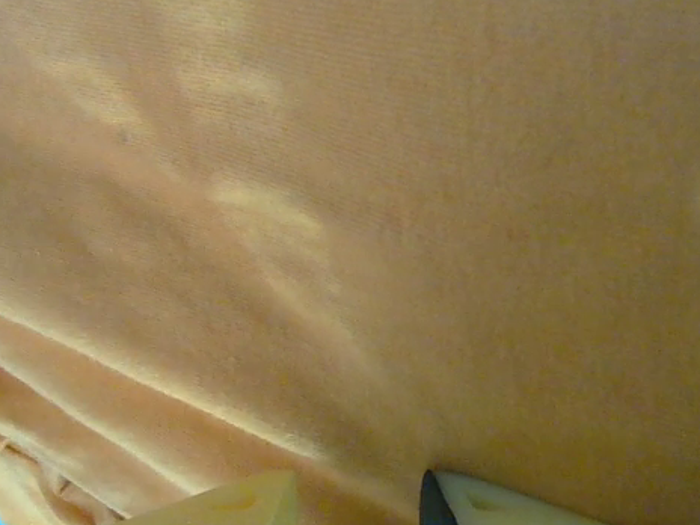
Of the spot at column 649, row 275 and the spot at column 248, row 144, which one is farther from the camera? the spot at column 248, row 144
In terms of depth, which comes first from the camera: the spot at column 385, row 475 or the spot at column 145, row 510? the spot at column 385, row 475
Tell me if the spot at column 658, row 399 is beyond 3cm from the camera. yes
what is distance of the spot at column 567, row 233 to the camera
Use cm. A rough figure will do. about 6cm
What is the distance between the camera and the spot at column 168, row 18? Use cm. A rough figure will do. about 8cm
